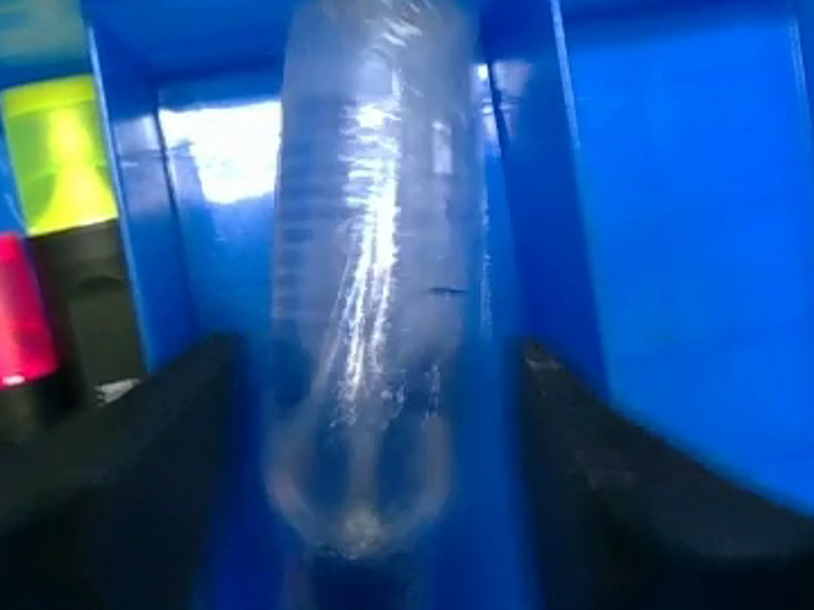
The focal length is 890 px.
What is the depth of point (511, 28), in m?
0.19
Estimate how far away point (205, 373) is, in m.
0.12
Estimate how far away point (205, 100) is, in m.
0.21
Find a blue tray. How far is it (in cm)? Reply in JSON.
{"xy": [806, 98], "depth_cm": 22.7}
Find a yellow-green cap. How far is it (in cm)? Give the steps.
Location: (48, 119)
Edge pixels: (44, 83), (72, 225)
Size in the image = √((72 − 44)² + (225 − 83)²) = 145 px
Real size ≈ 3.1 cm
Depth = focal length × real size ÷ size in the image = 890 × 3.1 ÷ 145 = 19.0 cm
